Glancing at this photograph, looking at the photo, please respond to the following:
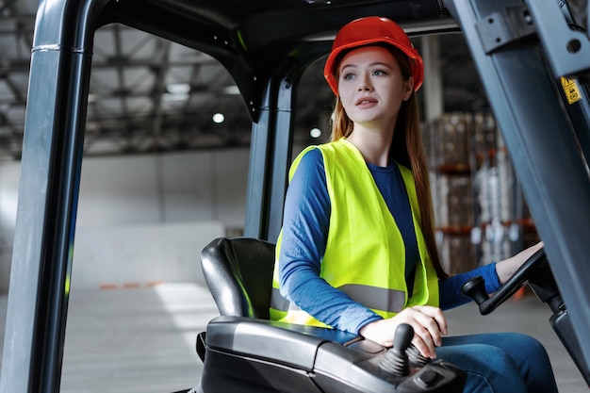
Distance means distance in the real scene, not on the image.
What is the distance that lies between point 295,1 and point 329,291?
46.1 inches

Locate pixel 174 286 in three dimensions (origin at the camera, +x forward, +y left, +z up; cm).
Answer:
(1806, 291, -217)

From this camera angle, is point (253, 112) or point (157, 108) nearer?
point (253, 112)

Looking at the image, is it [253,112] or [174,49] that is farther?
[174,49]

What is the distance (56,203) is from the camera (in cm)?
178

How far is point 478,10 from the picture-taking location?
1299 millimetres

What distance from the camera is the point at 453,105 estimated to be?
24.5 metres

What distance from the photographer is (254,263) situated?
227cm

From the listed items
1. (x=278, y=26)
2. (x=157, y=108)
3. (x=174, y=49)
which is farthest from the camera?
(x=157, y=108)

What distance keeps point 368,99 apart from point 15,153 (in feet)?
94.4

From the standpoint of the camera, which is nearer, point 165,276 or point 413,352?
point 413,352

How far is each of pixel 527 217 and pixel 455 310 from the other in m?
1.94

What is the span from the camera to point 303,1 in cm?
247

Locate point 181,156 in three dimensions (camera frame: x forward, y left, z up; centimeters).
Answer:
(2936, 447, 156)

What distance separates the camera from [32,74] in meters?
1.83

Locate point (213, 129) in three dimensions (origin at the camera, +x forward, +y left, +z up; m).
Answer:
(29.36, 3.21, 2.63)

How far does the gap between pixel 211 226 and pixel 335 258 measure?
59.8 ft

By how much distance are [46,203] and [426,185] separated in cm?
106

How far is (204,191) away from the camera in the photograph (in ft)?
96.3

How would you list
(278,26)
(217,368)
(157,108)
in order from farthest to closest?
(157,108) > (278,26) > (217,368)

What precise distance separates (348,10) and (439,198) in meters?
9.90

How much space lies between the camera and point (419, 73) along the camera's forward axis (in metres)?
2.10

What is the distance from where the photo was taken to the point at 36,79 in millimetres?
1824
